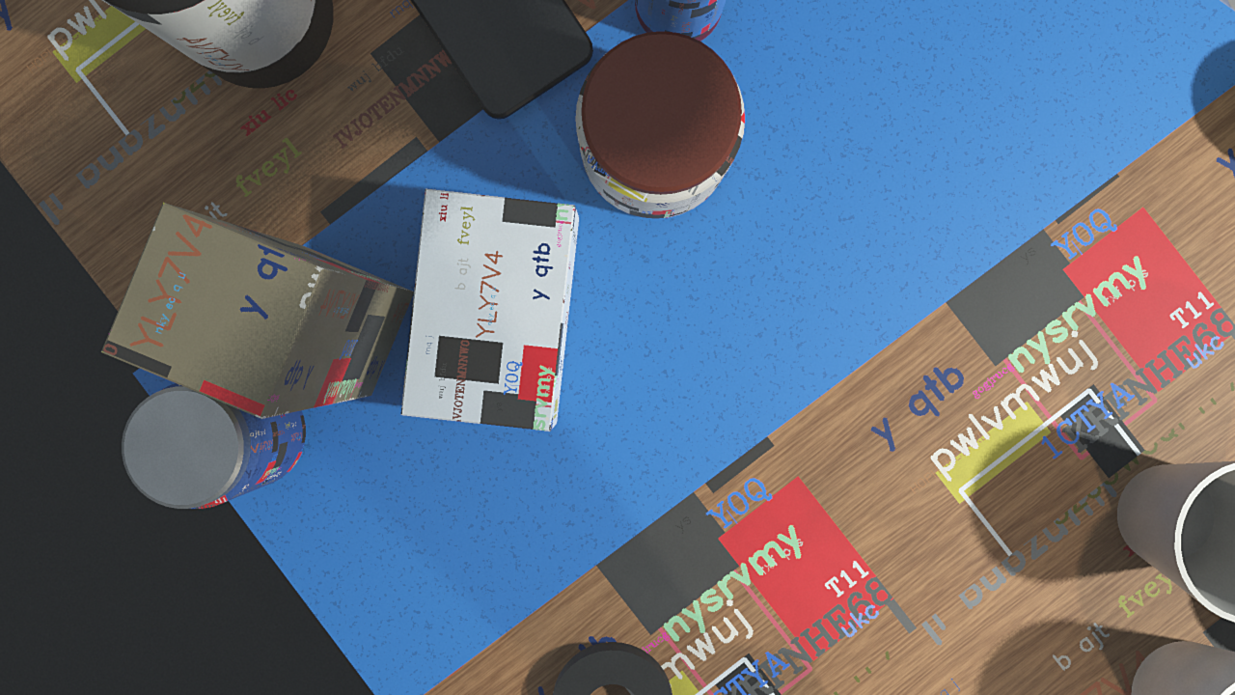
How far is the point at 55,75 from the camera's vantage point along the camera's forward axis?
27.12 inches

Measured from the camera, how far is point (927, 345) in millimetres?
689

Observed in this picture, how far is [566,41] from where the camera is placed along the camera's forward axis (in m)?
0.680

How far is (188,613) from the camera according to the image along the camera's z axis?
1547mm

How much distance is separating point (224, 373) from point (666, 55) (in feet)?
0.871

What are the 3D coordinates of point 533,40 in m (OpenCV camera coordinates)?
(-0.049, -0.178, 0.680)

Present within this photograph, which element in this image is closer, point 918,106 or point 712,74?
point 712,74

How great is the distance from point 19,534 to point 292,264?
1288 mm

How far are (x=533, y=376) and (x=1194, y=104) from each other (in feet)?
1.376

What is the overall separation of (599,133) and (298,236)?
210 mm

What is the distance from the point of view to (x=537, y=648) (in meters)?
0.690

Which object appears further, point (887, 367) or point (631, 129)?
point (887, 367)

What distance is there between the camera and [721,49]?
0.688 metres

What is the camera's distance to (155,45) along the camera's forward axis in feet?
2.260

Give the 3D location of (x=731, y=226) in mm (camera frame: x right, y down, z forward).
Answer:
(67, -71, 688)

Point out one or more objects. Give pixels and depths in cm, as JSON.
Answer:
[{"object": "jar", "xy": [659, 124], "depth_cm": 58.7}]

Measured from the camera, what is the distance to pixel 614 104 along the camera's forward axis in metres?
0.587

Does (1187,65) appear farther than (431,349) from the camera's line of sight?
Yes
